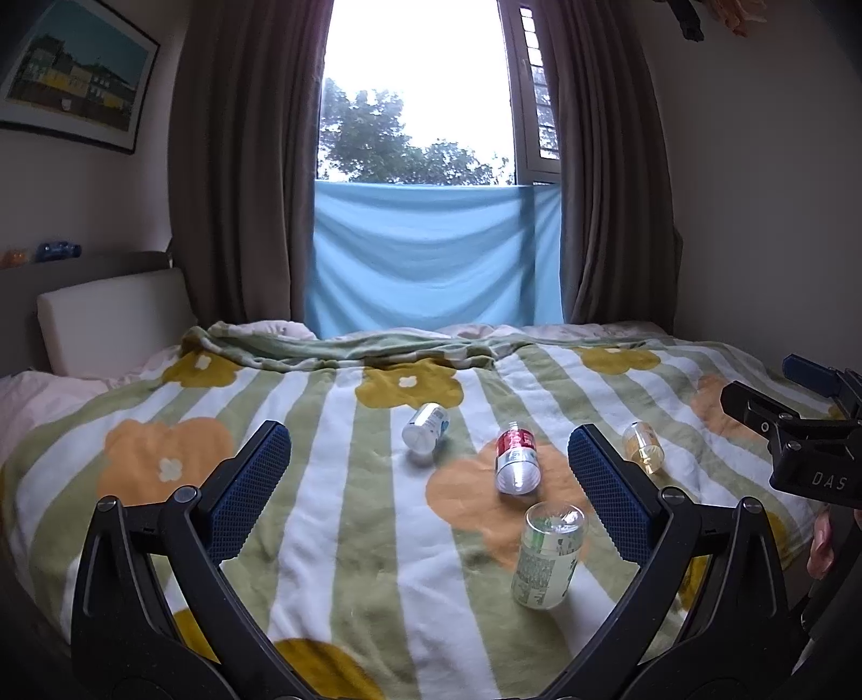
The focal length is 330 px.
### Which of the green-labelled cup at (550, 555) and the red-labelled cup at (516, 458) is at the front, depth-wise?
The green-labelled cup.

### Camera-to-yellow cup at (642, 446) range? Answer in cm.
43.4 cm.

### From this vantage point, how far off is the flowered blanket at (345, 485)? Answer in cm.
46.8 cm.

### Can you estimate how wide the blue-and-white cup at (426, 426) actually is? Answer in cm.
5.8 cm.

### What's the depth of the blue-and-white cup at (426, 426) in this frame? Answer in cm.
54.8 cm.

